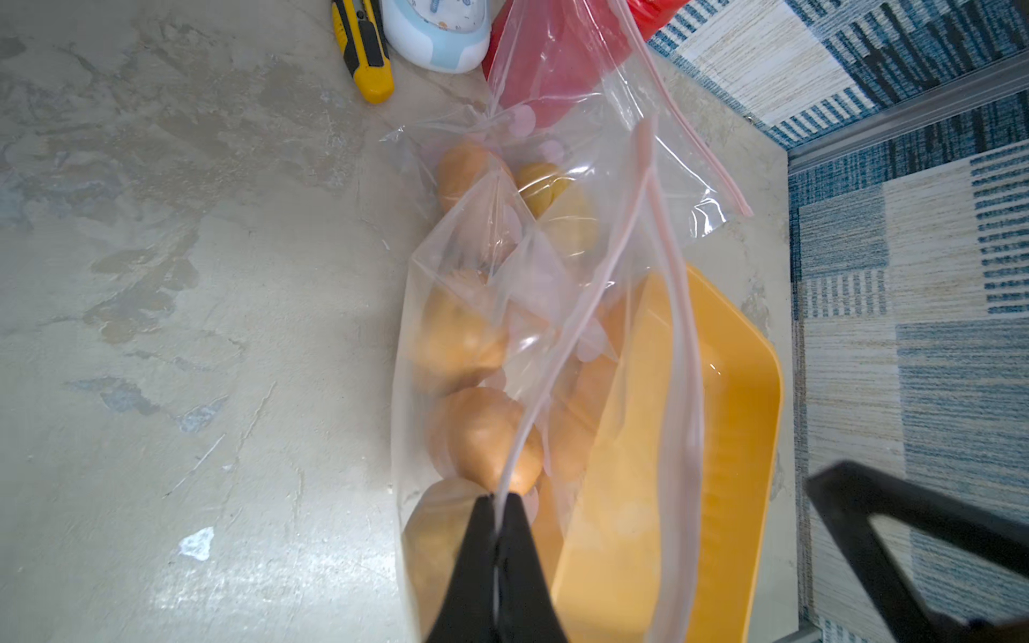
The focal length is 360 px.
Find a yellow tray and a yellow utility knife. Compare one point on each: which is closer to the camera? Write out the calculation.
Yellow tray: pixel (737, 353), depth ≈ 43.5 cm
Yellow utility knife: pixel (377, 70), depth ≈ 28.1 cm
Comparison: 28.1 < 43.5
Answer: yellow utility knife
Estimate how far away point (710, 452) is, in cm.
43.4
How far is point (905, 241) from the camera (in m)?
0.54
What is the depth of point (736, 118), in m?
0.58
